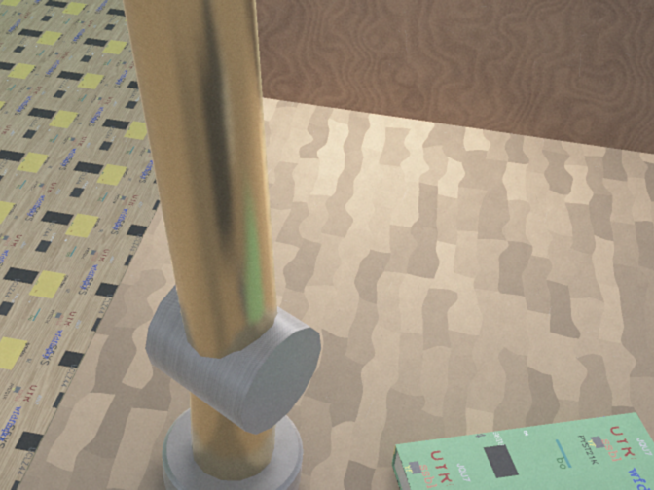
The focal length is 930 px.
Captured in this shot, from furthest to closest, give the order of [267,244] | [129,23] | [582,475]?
[582,475]
[267,244]
[129,23]

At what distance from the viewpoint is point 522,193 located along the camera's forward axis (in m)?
1.161

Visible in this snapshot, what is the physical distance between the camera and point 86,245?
7.513ft

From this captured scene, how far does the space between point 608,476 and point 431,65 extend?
0.610 meters

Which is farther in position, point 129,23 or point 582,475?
point 582,475

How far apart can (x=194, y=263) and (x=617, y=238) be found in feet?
2.178

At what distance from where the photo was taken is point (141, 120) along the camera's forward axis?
2.734 m

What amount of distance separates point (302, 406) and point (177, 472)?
0.499 feet

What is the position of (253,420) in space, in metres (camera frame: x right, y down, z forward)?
(-0.054, 0.129, 0.682)

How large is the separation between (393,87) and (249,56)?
2.503ft

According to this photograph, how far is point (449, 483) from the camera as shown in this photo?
787 mm

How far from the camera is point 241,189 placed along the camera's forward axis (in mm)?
558

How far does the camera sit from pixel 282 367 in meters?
0.681

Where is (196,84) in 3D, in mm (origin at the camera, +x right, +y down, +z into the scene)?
(-70, -86, 494)

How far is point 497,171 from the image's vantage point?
119.5 centimetres

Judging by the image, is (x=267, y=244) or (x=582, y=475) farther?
(x=582, y=475)

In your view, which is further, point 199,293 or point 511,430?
point 511,430

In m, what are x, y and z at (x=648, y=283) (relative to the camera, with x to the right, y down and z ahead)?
(0.359, 0.043, 1.048)

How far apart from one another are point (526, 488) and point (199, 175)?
42.5 centimetres

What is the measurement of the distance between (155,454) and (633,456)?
1.380ft

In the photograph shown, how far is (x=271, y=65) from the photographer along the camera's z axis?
125.8 cm

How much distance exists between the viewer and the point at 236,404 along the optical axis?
0.662m

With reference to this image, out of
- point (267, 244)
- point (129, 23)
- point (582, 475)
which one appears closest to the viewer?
point (129, 23)
